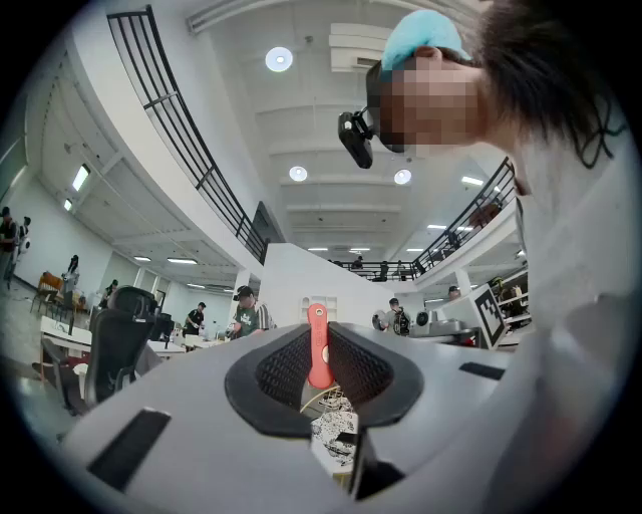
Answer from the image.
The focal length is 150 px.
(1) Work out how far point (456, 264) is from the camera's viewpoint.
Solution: Close to 3.86 m.
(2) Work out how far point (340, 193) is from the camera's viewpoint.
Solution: Close to 5.50 m.
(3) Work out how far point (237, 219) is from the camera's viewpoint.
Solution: Close to 3.40 m.
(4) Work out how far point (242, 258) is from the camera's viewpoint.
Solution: Close to 3.22 m.
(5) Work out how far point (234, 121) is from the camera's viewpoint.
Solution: Close to 2.57 m.
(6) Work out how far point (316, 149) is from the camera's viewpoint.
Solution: Close to 3.98 m.
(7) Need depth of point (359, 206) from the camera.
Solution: The depth is 5.97 m.
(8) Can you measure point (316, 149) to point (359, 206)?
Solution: That's roughly 2.88 m.
